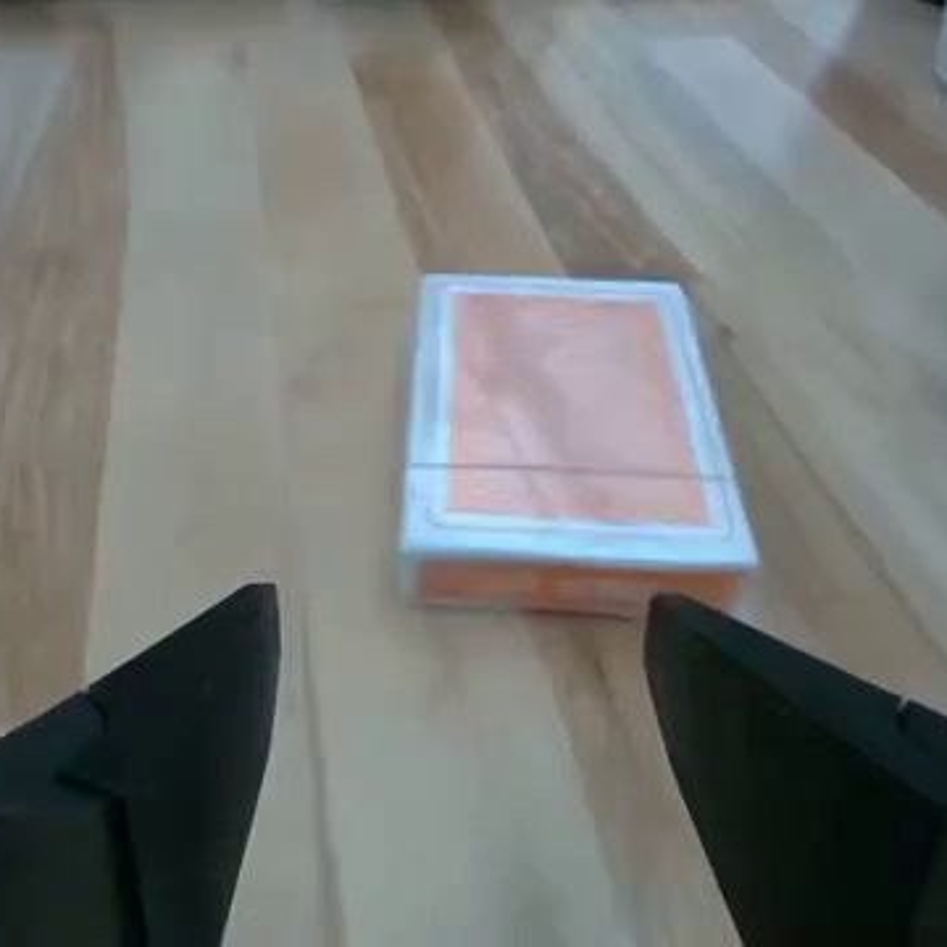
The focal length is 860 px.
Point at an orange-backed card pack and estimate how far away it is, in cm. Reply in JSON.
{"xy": [574, 514], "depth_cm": 16.5}
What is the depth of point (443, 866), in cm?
13.9
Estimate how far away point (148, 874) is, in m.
0.06
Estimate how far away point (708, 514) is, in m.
0.16
